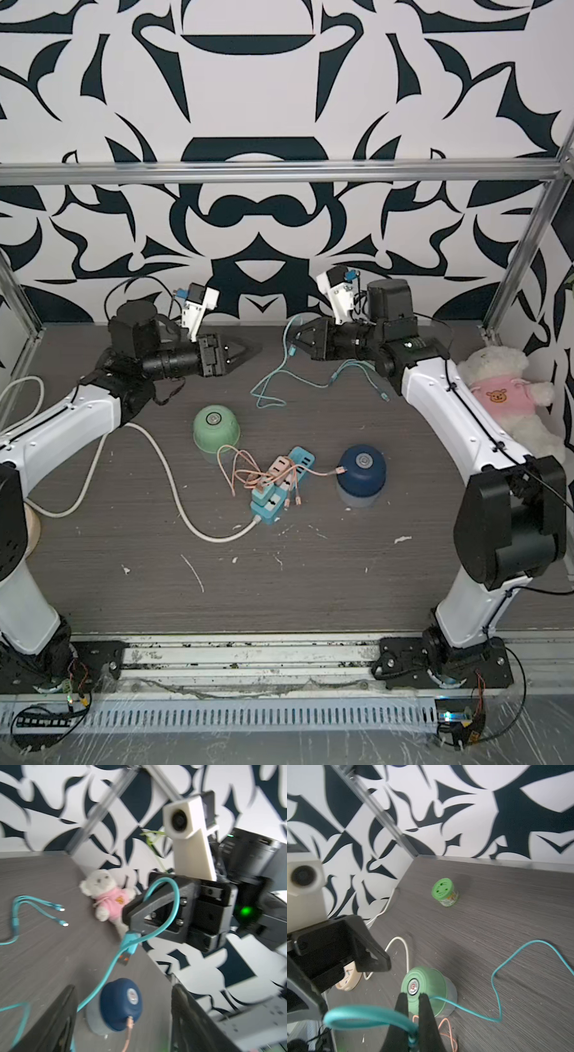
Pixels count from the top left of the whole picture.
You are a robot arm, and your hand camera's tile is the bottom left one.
Operator: Who's farther from the camera here, point (128, 800) or point (92, 1023)?
Robot: point (128, 800)
Operator: So how far away from us is point (157, 849) in this picture (inches)?
Robot: 26.1 inches
Operator: How far into the scene is point (272, 875), counting from the camera (inches)?
Robot: 9.0 inches
